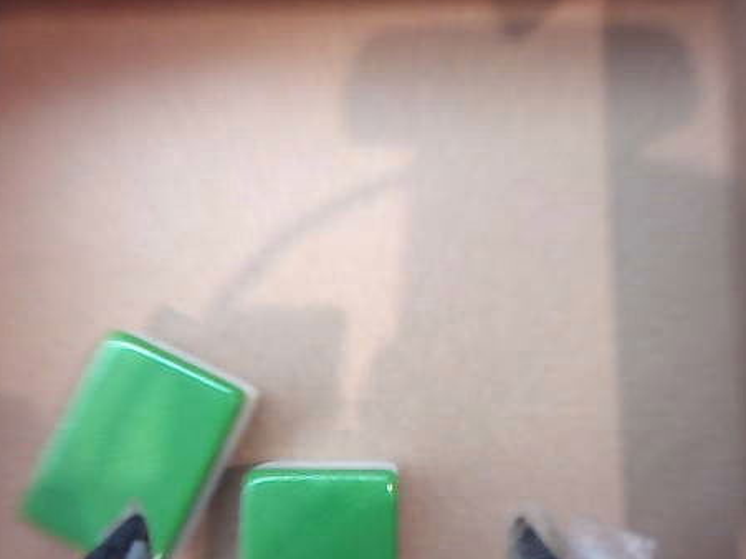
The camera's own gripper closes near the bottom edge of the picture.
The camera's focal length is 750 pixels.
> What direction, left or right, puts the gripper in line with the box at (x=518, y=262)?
Confirmed: right.
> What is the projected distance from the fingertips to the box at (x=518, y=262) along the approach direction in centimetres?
About 9.2 centimetres along the axis.
